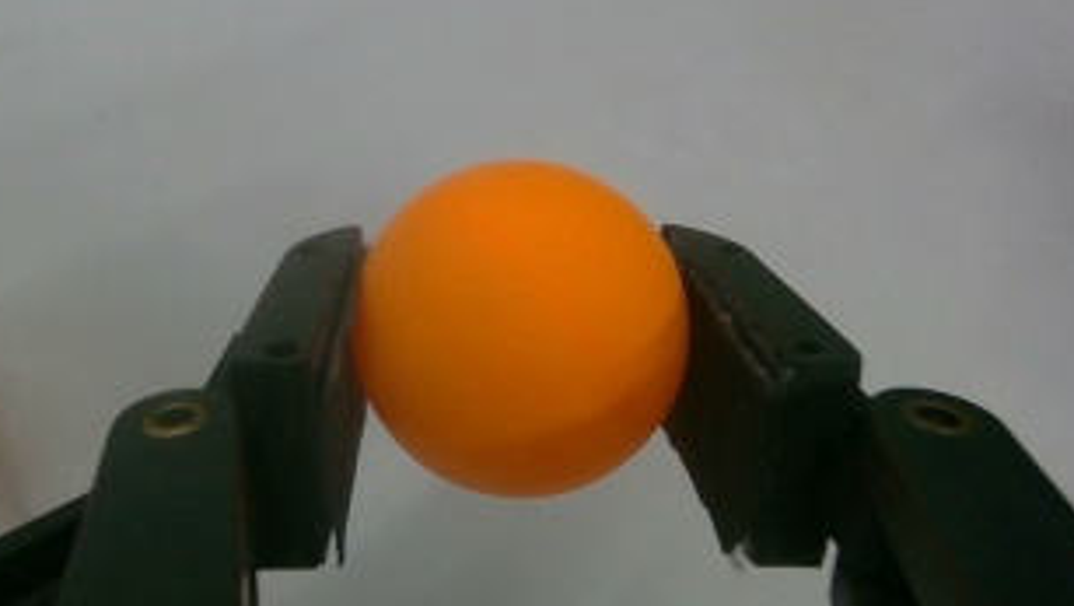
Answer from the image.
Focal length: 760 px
Set the gripper width for the orange ball at x=523, y=320: how wide is it? Answer in mm. Tell me briefly.
Somewhere near 36 millimeters.

